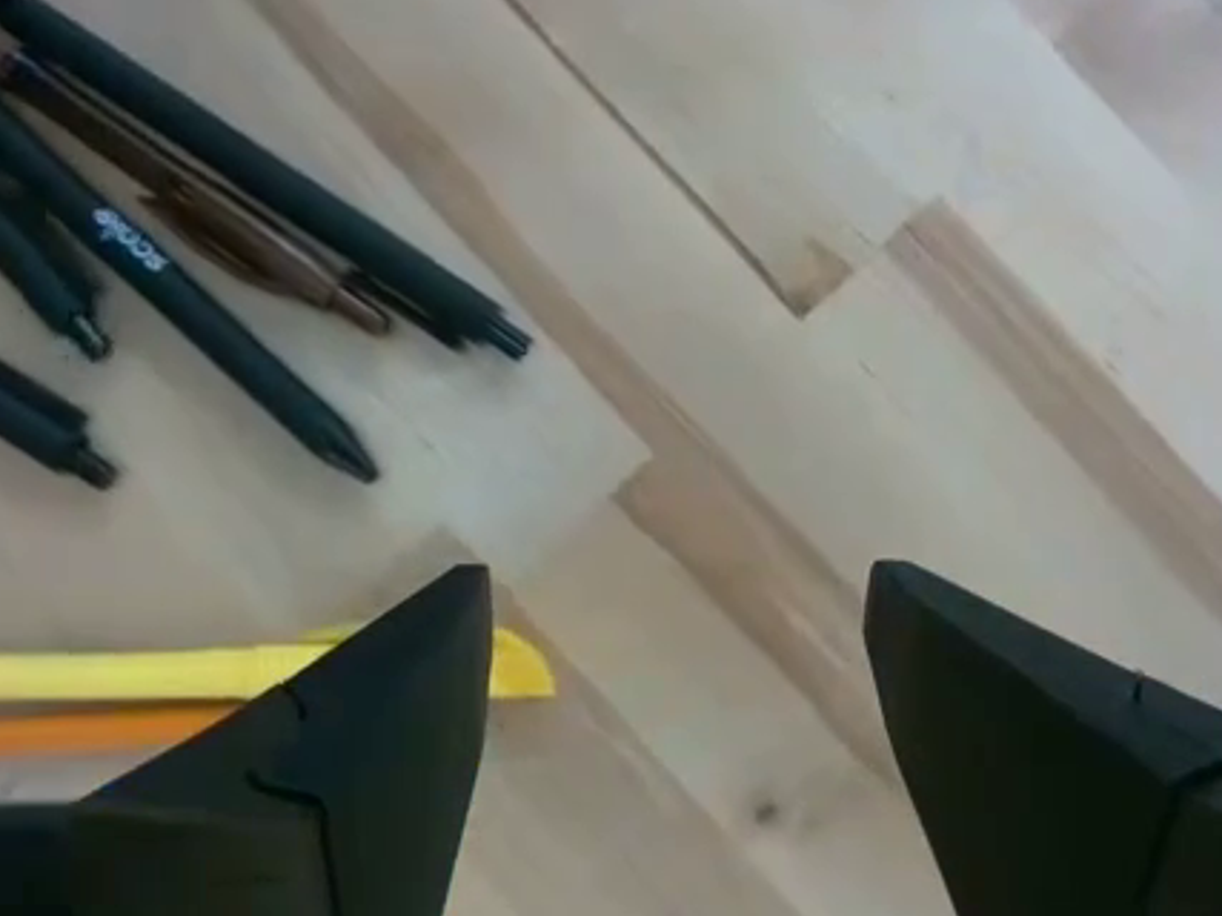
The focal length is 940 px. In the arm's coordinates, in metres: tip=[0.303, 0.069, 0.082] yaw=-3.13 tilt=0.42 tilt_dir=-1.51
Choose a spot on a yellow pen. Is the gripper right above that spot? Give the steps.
Yellow pen: pixel (133, 676)
Where the gripper would land: (676, 570)
Gap right in the image ≈ -0.113 m
Gap up in the image ≈ -0.022 m
Image right, in the arm's axes = (cos(yaw), sin(yaw)) = (cos(-3.13), sin(-3.13)) = (-1.000, -0.012)
Image up, in the arm's axes = (-sin(yaw), cos(yaw)) = (0.012, -1.000)
Move = gap right · image right + gap up · image up = -0.113 · (-1.000, -0.012) + (-0.022) · (0.012, -1.000) = (0.113, 0.023) m
Target = tip + move = (0.303, 0.069) + (0.113, 0.023) = (0.416, 0.092) m
Distance to move = √(0.113² + 0.023²) = 0.115 m
Lined up (within 0.02 m)? 0.115 ≥ 0.02, so no
